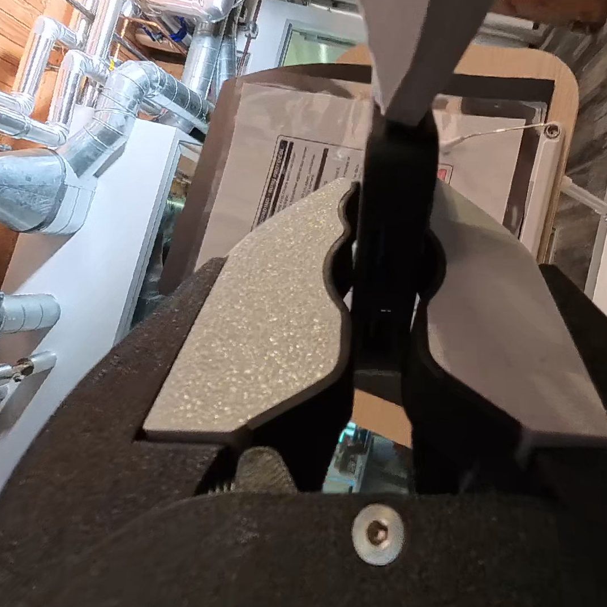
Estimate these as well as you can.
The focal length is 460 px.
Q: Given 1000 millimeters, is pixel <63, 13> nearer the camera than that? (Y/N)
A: N.
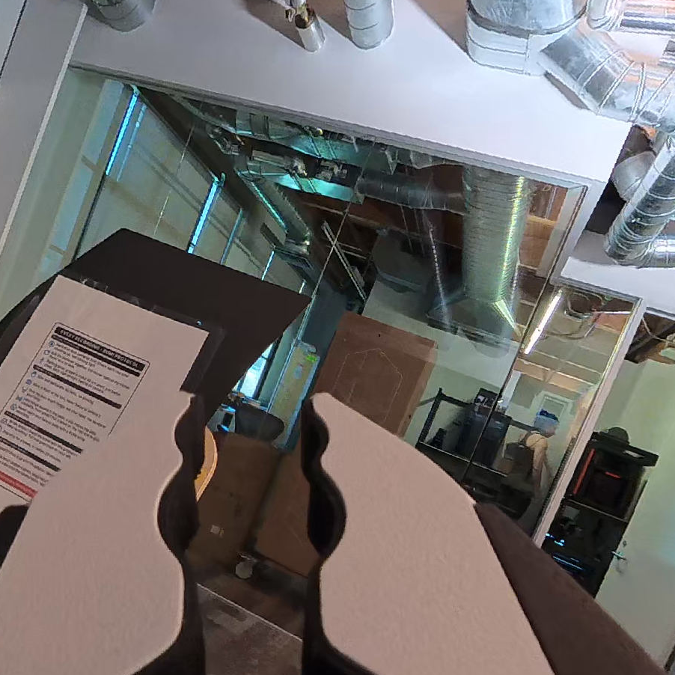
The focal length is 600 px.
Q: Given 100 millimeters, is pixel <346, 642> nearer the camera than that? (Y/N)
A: Y.
